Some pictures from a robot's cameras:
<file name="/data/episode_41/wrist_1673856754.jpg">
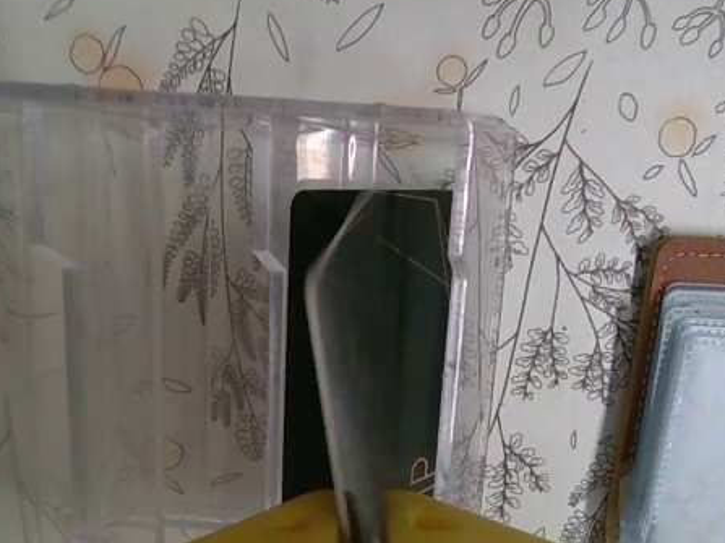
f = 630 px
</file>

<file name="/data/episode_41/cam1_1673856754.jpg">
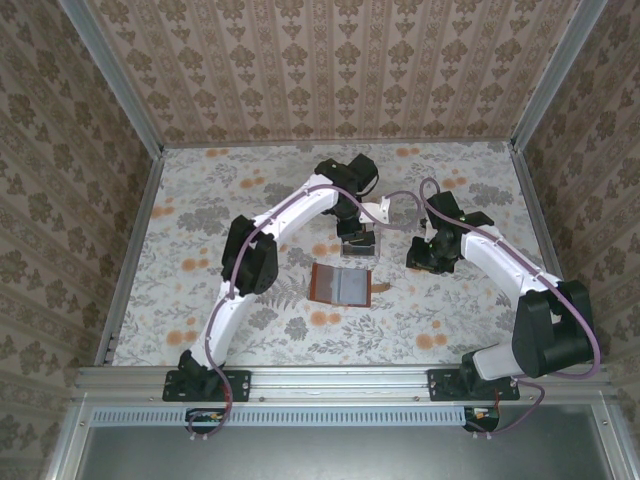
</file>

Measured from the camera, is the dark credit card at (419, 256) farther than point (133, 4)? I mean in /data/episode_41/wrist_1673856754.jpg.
No
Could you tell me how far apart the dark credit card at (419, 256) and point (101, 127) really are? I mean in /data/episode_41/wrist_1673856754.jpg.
I'd say 8.4 cm.
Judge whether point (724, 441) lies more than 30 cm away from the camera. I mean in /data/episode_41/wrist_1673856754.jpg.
No
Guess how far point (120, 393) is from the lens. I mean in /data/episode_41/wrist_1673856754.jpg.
It's 15.8 cm away.
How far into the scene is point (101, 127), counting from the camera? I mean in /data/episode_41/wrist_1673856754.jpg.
It's roughly 14.7 cm from the lens.
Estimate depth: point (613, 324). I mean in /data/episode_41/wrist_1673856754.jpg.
15.6 cm.
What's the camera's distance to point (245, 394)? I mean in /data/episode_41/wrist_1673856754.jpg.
15.8 cm or so.
